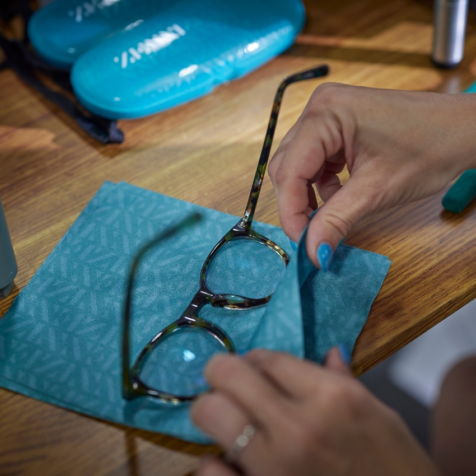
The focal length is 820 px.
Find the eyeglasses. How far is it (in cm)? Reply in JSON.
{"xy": [190, 317], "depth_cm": 45.2}
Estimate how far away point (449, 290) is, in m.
0.47
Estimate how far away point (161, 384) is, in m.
0.43
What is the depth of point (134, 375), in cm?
42.7
